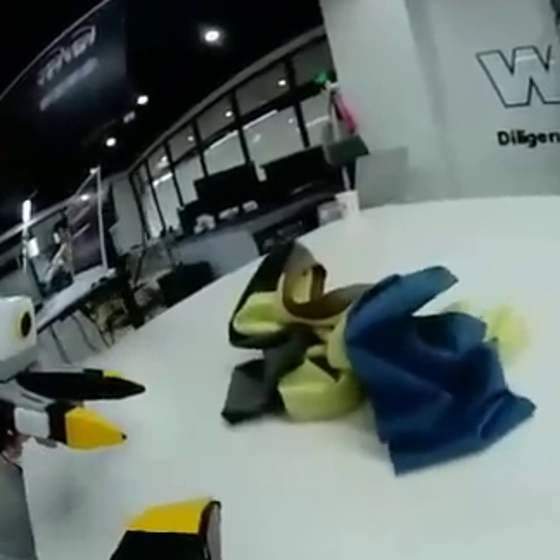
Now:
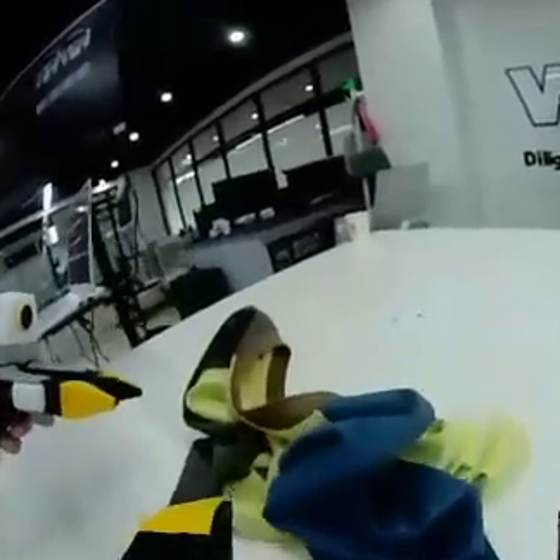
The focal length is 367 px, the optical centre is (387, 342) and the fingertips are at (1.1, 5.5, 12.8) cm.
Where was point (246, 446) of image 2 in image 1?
[298, 340]
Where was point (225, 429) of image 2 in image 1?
[275, 336]
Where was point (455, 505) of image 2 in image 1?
[482, 347]
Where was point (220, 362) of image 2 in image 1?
[266, 285]
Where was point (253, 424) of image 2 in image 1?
[303, 319]
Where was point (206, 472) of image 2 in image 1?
[254, 387]
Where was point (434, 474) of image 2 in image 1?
[466, 317]
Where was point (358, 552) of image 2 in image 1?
[412, 378]
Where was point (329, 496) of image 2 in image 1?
[391, 325]
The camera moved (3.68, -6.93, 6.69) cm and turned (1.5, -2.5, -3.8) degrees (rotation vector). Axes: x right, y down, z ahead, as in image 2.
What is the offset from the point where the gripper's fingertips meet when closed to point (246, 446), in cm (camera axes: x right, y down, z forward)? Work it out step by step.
Match in image 1: (298, 340)
Lens distortion: too large to triangulate
Depth by eye ≈ 23.2 cm
Right of the camera ≈ -9.7 cm
Down from the camera ≈ 7.2 cm
Offset = (right, down, depth) − fingertips = (-9.7, 7.2, 23.2) − (1.1, 5.5, 12.8) = (-10.8, 1.7, 10.4) cm
Is that point where the fingertips would close? no
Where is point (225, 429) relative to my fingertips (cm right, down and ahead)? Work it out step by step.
Match in image 1: (275, 336)
Lens distortion: too large to triangulate
Depth by eye ≈ 25.7 cm
Right of the camera ≈ -12.5 cm
Down from the camera ≈ 6.7 cm
Offset = (right, down, depth) − fingertips = (-12.5, 6.7, 25.7) − (1.1, 5.5, 12.8) = (-13.6, 1.2, 12.9) cm
Is that point where the fingertips would close? no
